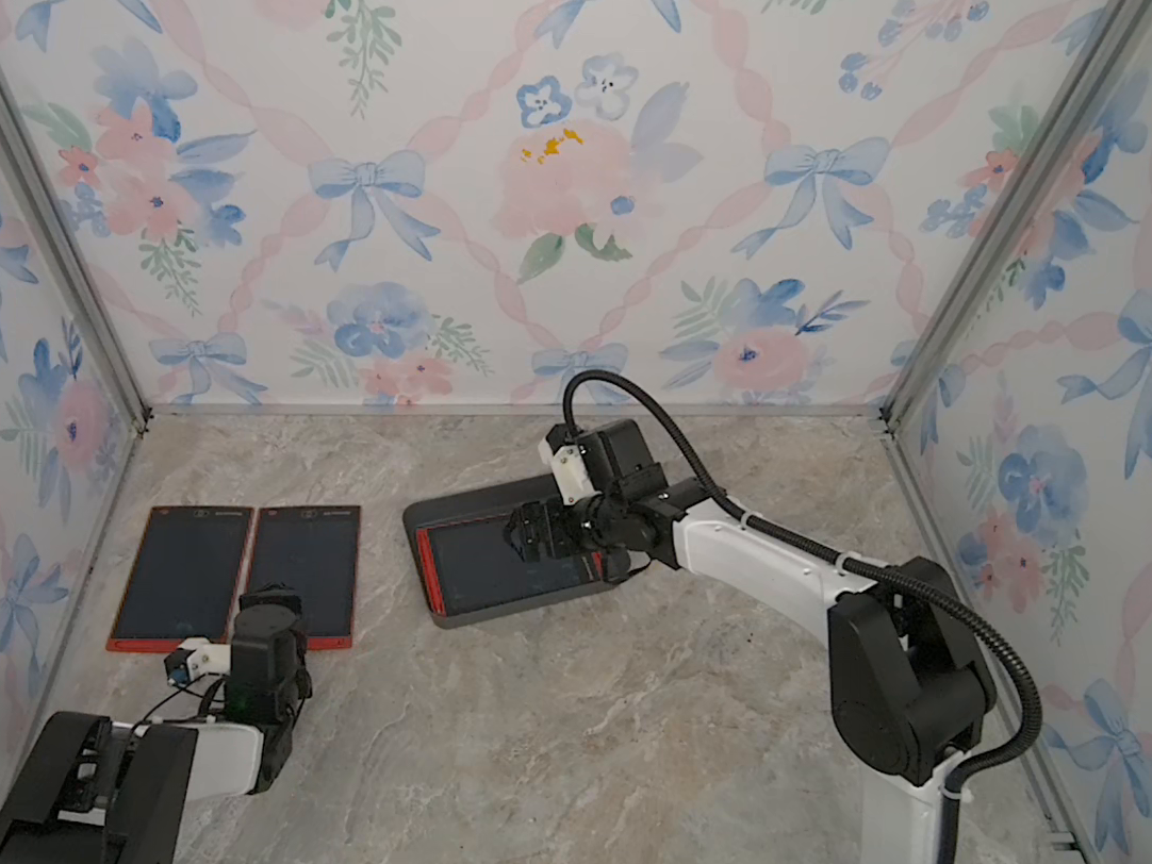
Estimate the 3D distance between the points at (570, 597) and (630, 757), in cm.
21.1
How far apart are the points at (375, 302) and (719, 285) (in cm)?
47.9
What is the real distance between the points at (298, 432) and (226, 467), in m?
0.12
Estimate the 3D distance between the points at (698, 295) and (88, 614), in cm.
92.1
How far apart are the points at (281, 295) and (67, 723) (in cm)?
74.5
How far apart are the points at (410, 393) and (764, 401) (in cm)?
56.3
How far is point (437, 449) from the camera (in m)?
1.18
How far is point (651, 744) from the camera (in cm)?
90.3
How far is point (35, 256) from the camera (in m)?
1.00
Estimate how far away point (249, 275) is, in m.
1.08
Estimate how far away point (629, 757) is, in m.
0.90
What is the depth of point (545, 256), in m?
1.06
